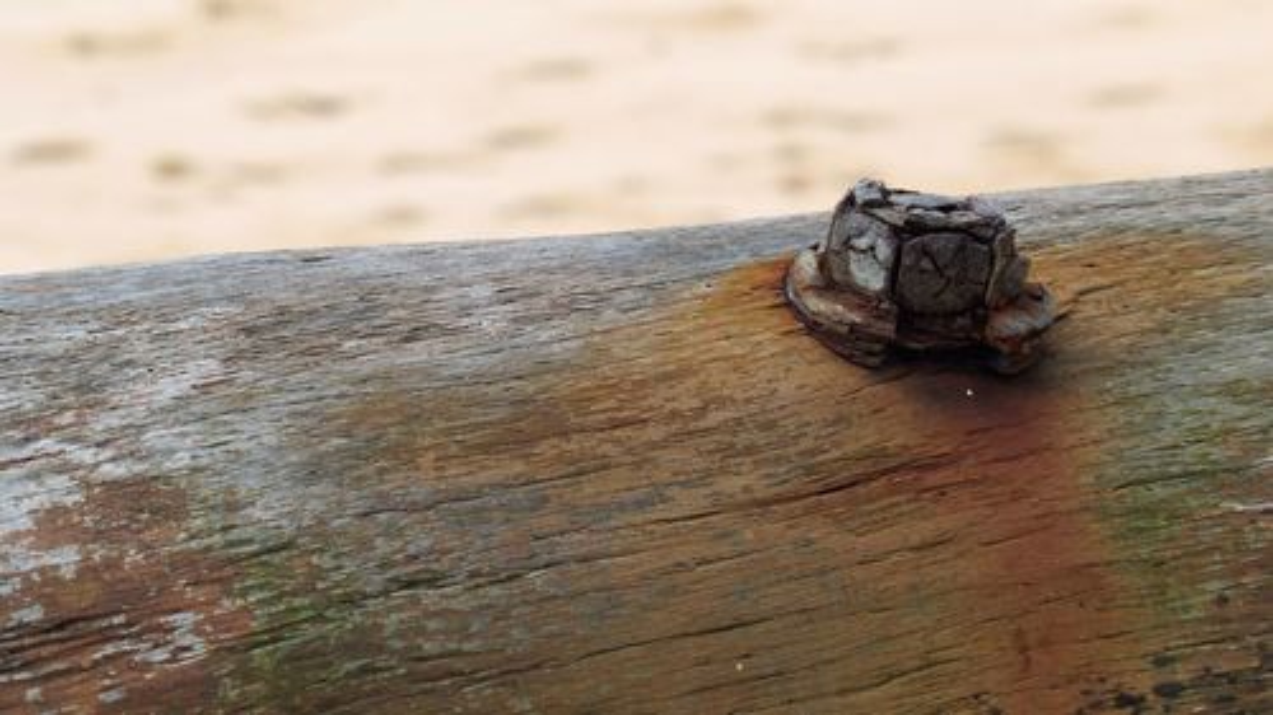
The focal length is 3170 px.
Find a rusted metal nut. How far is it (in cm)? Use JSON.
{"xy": [920, 281], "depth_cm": 51.3}
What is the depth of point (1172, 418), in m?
0.518
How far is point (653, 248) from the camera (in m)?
0.554
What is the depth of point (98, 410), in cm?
50.2
